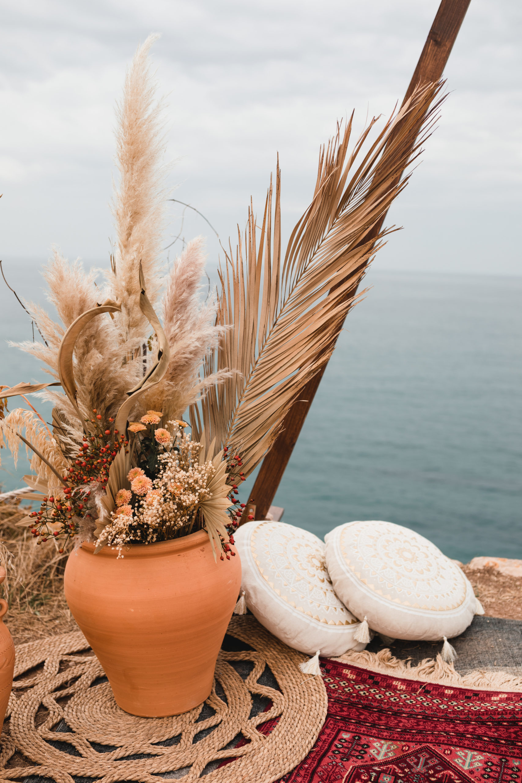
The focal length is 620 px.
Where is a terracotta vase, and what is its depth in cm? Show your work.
Pixel: (155, 618)
Edges: (136, 545), (177, 714)
Apparent size = √((177 − 136)² + (714 − 545)²) = 174 px
Actual size ≈ 36.8 cm
Distance from the camera = focal length × actual size ÷ apparent size = 620 × 36.8 ÷ 174 = 131.1 cm
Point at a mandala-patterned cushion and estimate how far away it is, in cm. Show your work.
Pixel: (398, 582)
Edges: (325, 536), (469, 624)
Apparent size = √((469 − 325)² + (624 − 536)²) = 169 px
Actual size ≈ 46.4 cm
Distance from the camera = focal length × actual size ÷ apparent size = 620 × 46.4 ÷ 169 = 170.2 cm
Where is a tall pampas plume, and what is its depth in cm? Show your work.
Pixel: (139, 192)
Edges: (135, 335), (149, 37)
Apparent size = √((149 − 135)² + (335 − 37)²) = 298 px
Actual size ≈ 62.0 cm
Distance from the camera = focal length × actual size ÷ apparent size = 620 × 62.0 ÷ 298 = 129.0 cm
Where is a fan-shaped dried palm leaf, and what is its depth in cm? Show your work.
Pixel: (304, 283)
Edges: (216, 440), (426, 86)
Apparent size = √((426 − 216)² + (440 − 86)²) = 412 px
Actual size ≈ 114.6 cm
Distance from the camera = focal length × actual size ÷ apparent size = 620 × 114.6 ÷ 412 = 172.5 cm
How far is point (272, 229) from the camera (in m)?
1.768
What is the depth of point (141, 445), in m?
1.372
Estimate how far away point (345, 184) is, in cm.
174.5
